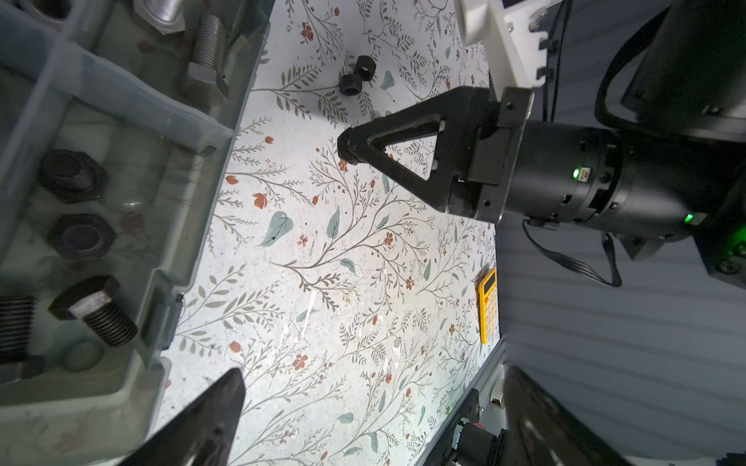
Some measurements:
forward gap from the fingertips along the gripper's pointing direction to the boxed black screw at (x=94, y=311) = 3.7 cm
side shift to align with the boxed black screw at (x=94, y=311) = 13.4 cm left
